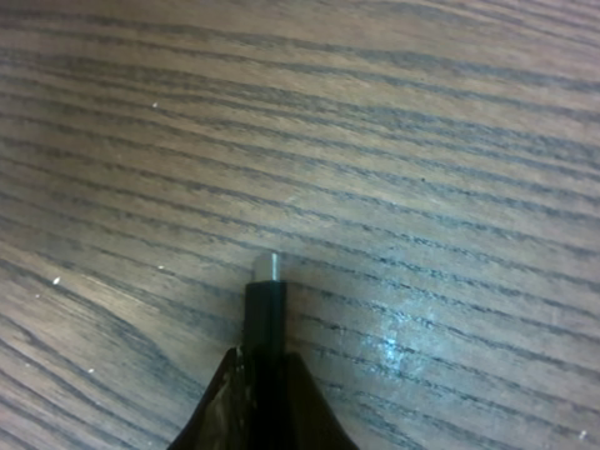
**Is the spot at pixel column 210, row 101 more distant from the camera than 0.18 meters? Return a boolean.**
False

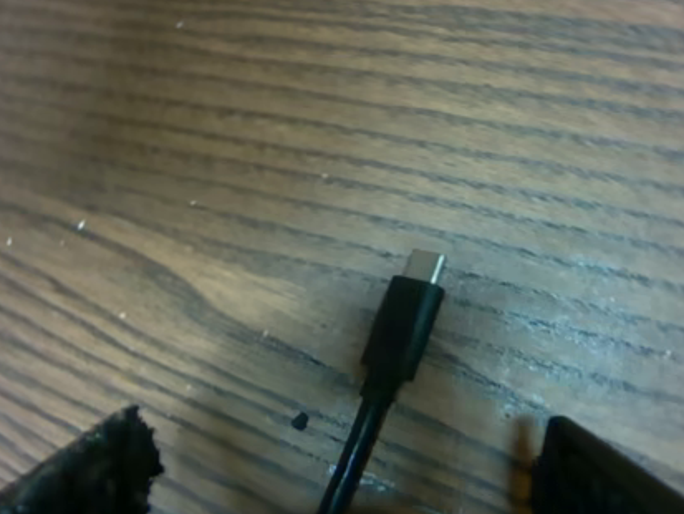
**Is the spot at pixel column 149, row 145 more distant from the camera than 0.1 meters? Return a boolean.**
True

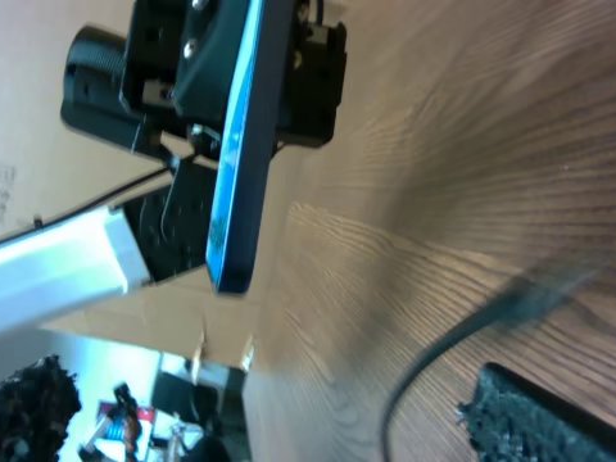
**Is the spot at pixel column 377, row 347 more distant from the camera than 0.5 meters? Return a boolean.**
False

